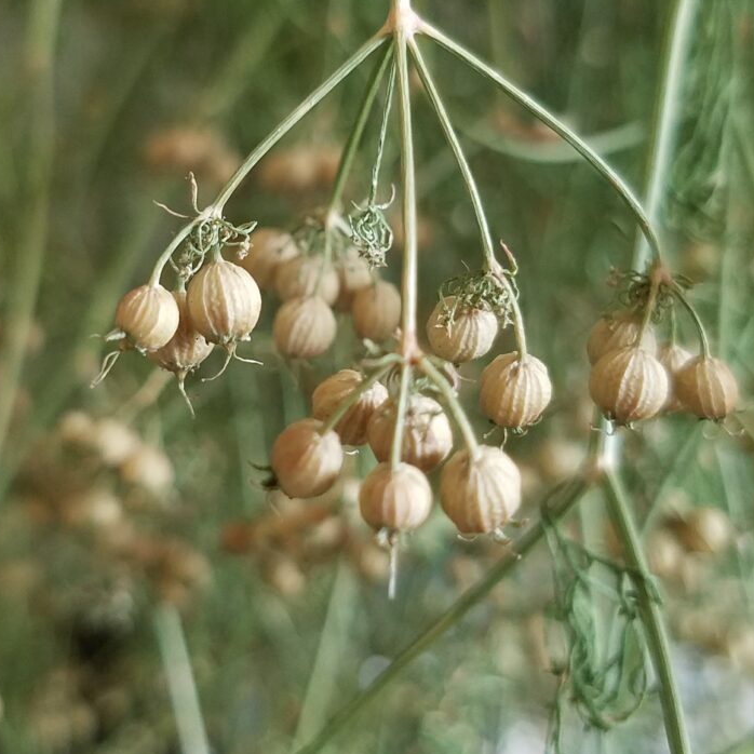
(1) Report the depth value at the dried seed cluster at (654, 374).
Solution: 7.8 centimeters.
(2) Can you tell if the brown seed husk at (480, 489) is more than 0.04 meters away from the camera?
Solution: Yep.
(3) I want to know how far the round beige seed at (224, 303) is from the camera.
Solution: 7.5 centimeters.
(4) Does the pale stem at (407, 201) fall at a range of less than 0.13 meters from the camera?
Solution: Yep.
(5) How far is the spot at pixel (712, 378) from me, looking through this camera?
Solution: 8.2 centimeters.
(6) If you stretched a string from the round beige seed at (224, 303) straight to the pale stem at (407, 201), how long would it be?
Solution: 1.0 centimeters.
